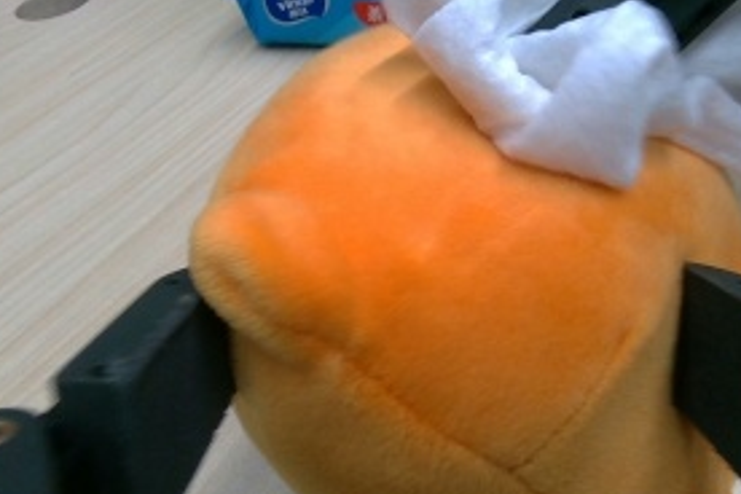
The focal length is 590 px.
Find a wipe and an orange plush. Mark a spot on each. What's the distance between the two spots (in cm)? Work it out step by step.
Wipe: at (573, 89), depth ~ 8.3 cm
Orange plush: at (441, 283), depth ~ 7.6 cm
Gap in the image plane ~ 3.3 cm
Depth gap = 8.3 - 7.6 = 0.7 cm
Straight-line distance = sqrt(gap in the image plane**2 + depth gap**2) = sqrt(3.3**2 + 0.7**2) = 3.4 cm
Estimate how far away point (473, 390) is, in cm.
8.1
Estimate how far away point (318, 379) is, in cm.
7.3
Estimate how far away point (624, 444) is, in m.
0.08
